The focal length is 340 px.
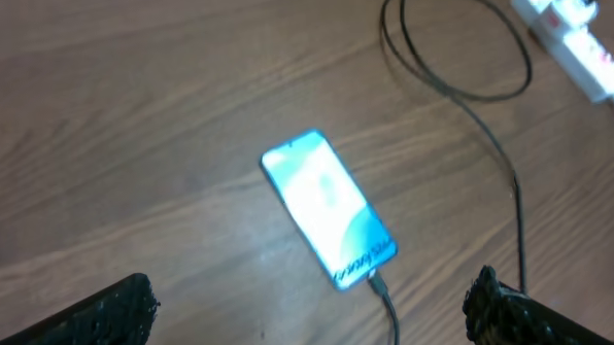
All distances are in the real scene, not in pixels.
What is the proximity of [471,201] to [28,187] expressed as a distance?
44.5 cm

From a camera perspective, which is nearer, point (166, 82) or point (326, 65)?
point (166, 82)

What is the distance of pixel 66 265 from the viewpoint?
29.0cm

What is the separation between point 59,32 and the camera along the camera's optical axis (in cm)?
36.7

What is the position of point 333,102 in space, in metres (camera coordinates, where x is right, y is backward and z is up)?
(0.031, -0.392, 0.082)

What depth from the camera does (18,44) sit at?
0.355m

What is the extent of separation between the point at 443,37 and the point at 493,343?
0.462m

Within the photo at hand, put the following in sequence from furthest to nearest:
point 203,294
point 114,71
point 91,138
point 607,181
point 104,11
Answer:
point 607,181 > point 104,11 > point 114,71 > point 91,138 > point 203,294

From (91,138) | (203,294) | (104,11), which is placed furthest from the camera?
(104,11)

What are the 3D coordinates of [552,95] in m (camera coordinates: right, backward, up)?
(0.345, -0.456, 0.109)

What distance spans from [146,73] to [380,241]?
305 millimetres

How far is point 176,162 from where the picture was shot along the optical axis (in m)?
0.337

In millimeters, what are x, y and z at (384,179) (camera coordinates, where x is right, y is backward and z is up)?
(86, -367, -8)

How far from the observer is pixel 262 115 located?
37.1 cm

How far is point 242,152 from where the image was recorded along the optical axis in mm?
352

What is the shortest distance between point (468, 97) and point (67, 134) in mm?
457

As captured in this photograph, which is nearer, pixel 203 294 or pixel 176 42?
pixel 203 294

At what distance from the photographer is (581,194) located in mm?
406

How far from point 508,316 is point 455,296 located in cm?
29.1

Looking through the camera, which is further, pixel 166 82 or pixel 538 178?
pixel 538 178

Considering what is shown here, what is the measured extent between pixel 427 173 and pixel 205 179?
24.2 cm

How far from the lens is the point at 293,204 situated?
0.335m

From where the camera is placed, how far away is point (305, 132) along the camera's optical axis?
0.372 m
